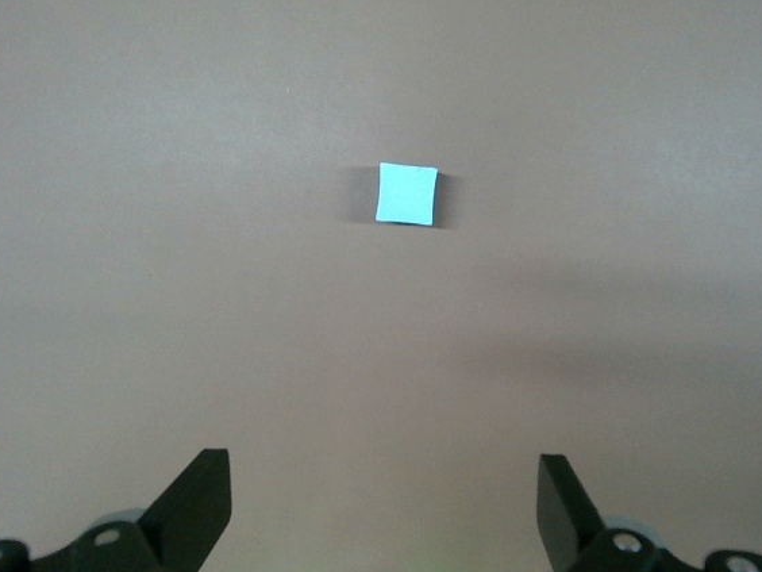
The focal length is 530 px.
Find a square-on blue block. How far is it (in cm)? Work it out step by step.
Location: (405, 199)
Edges: (404, 222), (409, 165)
Span in pixels = sqrt((409 - 404)**2 + (222 - 165)**2) = 57 px
Actual span ~ 5.9 cm
Depth = focal length * actual span / span in pixels = 530 * 5.9 / 57 = 54.9 cm
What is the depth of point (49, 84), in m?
0.585
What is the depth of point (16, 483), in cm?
66.3
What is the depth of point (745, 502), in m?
0.665
